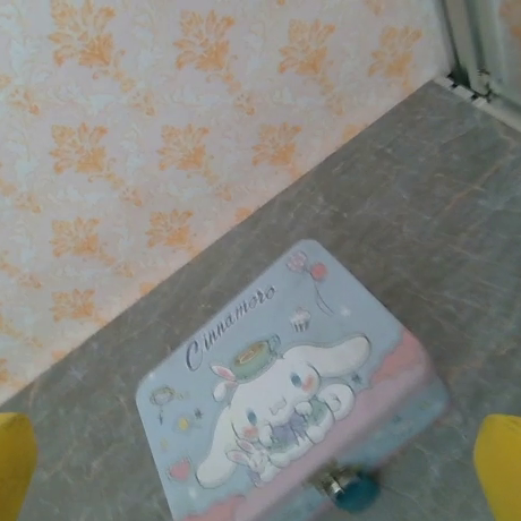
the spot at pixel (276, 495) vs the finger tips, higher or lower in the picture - lower
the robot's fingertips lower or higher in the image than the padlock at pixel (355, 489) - higher
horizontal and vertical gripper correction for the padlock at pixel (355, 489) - right: 6 cm / down: 16 cm
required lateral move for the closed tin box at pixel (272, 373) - right
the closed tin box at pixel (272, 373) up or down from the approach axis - down
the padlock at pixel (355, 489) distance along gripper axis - 11 cm
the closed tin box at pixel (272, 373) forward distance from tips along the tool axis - 15 cm
